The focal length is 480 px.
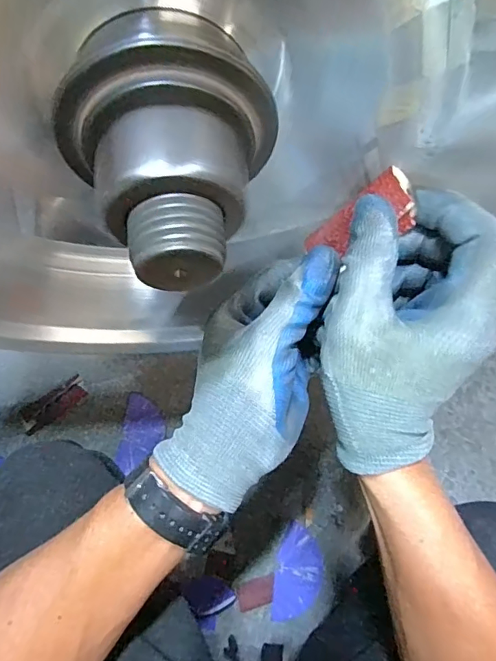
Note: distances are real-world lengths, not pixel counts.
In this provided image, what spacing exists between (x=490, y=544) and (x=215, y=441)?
0.23 meters

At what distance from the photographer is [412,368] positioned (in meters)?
0.24

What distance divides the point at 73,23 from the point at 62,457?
12.14 inches

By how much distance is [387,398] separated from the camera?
0.25 metres

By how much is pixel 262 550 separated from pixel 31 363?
0.51 m

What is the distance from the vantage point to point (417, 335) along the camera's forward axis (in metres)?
0.24

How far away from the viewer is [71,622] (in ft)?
0.90

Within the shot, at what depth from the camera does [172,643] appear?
38.8cm

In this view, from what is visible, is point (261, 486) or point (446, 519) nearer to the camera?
point (446, 519)

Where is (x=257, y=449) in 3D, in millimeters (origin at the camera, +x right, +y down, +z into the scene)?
(6, 69, 278)

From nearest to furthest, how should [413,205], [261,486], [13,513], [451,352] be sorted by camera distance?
[451,352] → [413,205] → [13,513] → [261,486]

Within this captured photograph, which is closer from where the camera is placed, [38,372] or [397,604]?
[397,604]

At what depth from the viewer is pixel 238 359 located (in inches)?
10.69

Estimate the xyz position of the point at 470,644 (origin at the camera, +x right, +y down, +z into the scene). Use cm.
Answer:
(12.2, 17.2, 26.4)

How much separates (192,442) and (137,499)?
46mm

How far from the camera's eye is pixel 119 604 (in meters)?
0.28

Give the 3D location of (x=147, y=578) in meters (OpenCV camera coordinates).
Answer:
(-0.060, 0.149, 0.289)

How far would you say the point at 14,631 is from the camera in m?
0.27

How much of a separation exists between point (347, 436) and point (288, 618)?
1.876ft

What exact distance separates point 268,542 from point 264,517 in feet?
0.12

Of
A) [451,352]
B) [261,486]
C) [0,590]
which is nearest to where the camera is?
[451,352]

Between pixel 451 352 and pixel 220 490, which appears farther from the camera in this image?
pixel 220 490

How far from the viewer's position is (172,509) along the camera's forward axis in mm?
275
